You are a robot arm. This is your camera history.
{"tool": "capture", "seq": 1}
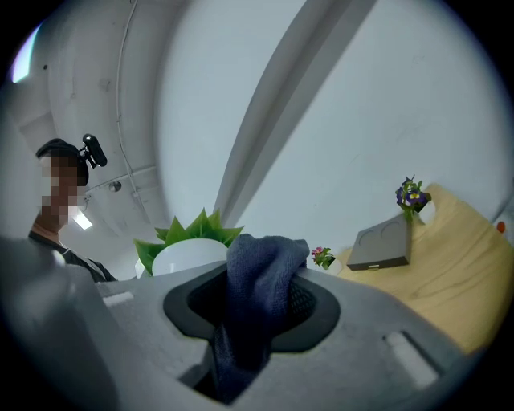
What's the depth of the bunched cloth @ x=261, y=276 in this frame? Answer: Looks like 3 in.
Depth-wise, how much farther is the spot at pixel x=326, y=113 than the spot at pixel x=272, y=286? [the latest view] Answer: About 12 in.
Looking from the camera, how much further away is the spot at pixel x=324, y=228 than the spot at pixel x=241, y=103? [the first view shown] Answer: It's 7 in deeper.
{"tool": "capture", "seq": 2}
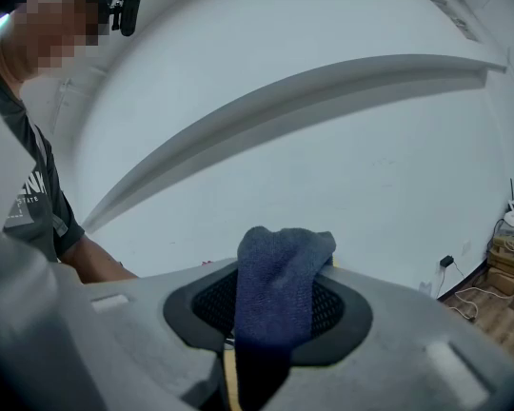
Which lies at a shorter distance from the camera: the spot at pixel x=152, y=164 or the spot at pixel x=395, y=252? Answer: The spot at pixel x=395, y=252 is closest.
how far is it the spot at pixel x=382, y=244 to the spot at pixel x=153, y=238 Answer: About 55 in.
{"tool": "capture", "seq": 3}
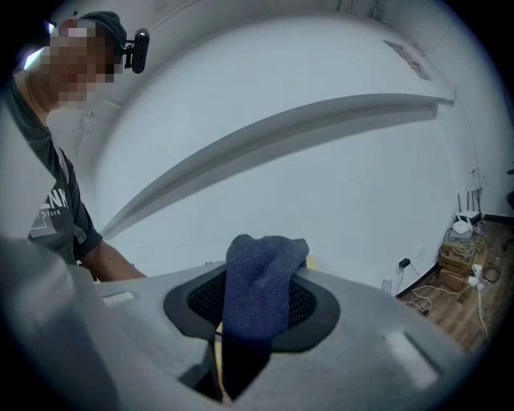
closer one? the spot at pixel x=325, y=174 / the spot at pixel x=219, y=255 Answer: I'd say the spot at pixel x=325, y=174.
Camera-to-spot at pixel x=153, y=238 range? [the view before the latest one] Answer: The spot at pixel x=153, y=238 sits about 37 in away.
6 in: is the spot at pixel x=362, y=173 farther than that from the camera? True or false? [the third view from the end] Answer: true
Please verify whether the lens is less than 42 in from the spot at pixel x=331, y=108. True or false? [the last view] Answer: true
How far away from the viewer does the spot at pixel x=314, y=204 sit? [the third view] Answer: Roughly 24 in from the viewpoint.
